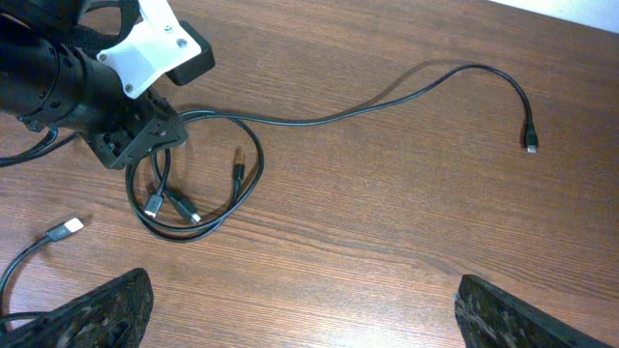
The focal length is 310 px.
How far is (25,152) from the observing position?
346 millimetres

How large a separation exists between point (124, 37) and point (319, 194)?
9.83 inches

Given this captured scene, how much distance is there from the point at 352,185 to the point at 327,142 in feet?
0.21

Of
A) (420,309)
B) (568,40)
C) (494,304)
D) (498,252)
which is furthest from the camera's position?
(568,40)

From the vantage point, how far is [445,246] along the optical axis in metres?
0.39

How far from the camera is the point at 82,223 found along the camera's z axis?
1.118 ft

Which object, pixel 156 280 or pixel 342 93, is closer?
pixel 156 280

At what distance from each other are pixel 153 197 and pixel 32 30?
0.20 meters

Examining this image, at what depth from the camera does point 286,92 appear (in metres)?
0.41

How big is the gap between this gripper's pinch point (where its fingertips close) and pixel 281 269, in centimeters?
27.4

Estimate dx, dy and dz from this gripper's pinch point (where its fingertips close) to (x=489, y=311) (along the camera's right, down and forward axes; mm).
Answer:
(46, 0, -17)

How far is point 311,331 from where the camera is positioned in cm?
34.5

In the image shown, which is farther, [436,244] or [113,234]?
[436,244]

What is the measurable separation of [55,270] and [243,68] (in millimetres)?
312

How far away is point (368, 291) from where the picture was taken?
0.36 metres

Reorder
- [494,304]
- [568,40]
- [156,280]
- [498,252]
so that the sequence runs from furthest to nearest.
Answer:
[568,40], [498,252], [156,280], [494,304]

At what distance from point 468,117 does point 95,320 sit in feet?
1.55

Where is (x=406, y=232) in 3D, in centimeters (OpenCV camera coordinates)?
(12.3, 7.3, 38.6)

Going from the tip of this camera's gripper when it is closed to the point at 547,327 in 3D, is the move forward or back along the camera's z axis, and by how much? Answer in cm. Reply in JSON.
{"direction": "back", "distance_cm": 3.2}

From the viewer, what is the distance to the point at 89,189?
35.0 cm

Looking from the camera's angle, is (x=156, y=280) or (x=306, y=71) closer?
(x=156, y=280)

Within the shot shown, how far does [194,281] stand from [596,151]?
1.890 ft

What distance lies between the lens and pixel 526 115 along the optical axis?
0.45 metres

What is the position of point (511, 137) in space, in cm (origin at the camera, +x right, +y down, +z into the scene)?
(28.8, -5.0, 43.9)

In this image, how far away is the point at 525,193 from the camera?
1.381ft

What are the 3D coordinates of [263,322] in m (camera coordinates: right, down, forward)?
(-0.047, 0.163, 0.341)

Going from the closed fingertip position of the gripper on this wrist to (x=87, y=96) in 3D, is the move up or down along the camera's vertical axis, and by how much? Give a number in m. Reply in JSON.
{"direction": "up", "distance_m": 0.087}
